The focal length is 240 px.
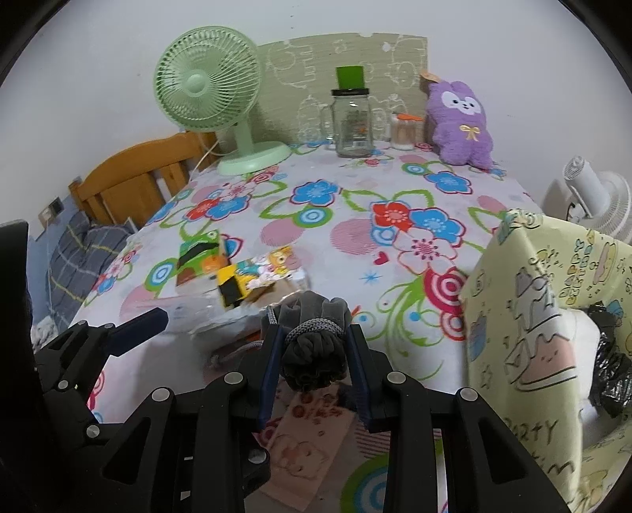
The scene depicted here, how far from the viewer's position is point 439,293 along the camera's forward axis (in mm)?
188

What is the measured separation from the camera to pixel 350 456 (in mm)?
113

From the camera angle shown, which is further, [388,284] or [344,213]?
[344,213]

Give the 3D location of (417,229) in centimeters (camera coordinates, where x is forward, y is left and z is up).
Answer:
(25.2, -11.6, 4.6)

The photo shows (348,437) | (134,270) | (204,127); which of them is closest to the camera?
(348,437)

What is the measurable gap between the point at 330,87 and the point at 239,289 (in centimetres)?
51.4

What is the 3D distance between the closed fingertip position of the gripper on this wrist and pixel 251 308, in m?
0.059

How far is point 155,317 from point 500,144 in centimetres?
74.7

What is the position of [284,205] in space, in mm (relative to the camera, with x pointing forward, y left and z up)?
(325, 40, 89)

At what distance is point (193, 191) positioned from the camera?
42.9cm

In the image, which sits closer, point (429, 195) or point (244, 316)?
point (244, 316)

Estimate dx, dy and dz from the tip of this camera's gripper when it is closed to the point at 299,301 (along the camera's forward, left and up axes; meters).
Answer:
(0.020, 0.010, 0.017)

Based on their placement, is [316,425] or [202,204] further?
[202,204]

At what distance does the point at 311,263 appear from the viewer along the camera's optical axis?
23.5 cm

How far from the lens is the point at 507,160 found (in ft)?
1.464

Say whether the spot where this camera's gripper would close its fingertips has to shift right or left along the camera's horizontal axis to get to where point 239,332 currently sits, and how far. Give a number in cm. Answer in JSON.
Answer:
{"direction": "left", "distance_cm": 5.5}

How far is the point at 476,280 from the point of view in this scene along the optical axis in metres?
0.139

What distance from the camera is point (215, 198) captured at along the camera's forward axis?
38.2 cm

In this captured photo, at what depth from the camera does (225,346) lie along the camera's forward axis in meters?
0.176

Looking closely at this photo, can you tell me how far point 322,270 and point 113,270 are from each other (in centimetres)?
32.8

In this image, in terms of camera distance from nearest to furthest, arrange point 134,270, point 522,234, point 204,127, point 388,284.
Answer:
point 522,234 → point 388,284 → point 134,270 → point 204,127

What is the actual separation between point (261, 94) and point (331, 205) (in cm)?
41.1

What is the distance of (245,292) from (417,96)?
21.91 inches

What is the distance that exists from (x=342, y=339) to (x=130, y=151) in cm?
88.6

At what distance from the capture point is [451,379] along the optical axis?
136 mm

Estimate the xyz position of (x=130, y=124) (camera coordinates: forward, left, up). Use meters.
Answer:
(0.519, 0.607, 0.483)

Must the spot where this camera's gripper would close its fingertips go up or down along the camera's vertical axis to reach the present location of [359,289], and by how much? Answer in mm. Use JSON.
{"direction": "up", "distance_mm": 20}
